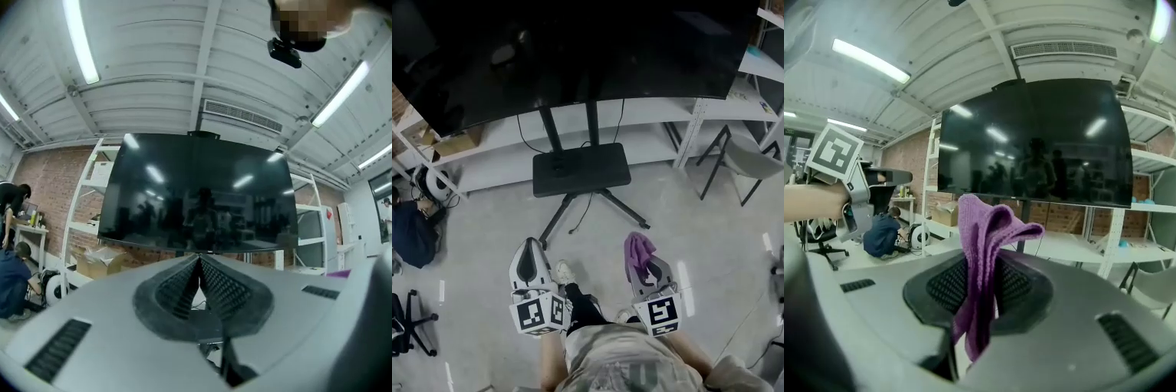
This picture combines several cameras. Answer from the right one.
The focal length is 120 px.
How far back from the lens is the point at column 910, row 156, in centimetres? 286.9 cm
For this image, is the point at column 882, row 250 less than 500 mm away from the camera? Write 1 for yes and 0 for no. 0
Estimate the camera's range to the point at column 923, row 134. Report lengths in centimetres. 263.5 cm
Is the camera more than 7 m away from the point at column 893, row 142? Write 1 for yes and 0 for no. 0
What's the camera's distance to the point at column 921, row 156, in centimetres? 258.4 cm
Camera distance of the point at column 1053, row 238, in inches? 41.8 in
